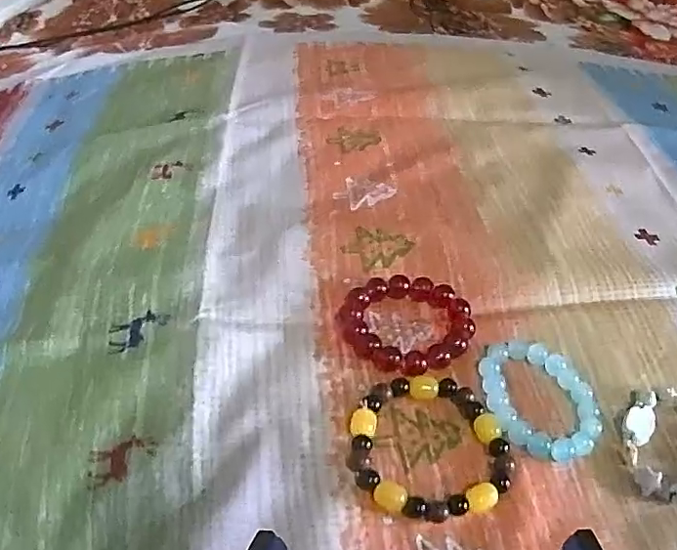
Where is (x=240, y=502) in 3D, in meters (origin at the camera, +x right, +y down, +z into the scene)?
(-0.043, 0.095, 0.240)

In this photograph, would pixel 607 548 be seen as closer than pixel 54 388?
Yes

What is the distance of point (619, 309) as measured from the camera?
1.080 ft

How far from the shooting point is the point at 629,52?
0.698m

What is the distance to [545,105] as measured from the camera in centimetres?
53.1

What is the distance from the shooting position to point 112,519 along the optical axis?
0.765ft

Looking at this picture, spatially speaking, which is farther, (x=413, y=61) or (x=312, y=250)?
(x=413, y=61)

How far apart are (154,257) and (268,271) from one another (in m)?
0.074

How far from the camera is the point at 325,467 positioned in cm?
25.5

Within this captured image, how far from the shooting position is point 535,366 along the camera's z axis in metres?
0.299

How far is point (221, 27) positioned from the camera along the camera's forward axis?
2.206 ft

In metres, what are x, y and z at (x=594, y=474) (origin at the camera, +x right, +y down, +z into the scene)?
(0.119, 0.091, 0.251)

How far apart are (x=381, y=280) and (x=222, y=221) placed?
11.8 cm

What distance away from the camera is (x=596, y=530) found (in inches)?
8.98

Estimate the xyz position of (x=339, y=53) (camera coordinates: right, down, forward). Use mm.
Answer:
(-5, -234, 602)

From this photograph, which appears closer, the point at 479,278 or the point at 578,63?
the point at 479,278

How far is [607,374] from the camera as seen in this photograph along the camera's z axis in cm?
29.5

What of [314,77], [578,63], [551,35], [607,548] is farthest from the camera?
[551,35]

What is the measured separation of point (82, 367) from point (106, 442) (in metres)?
0.052

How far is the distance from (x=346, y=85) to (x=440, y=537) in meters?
0.425

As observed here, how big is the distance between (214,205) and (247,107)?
0.143m

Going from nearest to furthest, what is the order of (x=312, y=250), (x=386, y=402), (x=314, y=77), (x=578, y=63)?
(x=386, y=402) < (x=312, y=250) < (x=314, y=77) < (x=578, y=63)

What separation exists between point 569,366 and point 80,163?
15.48 inches
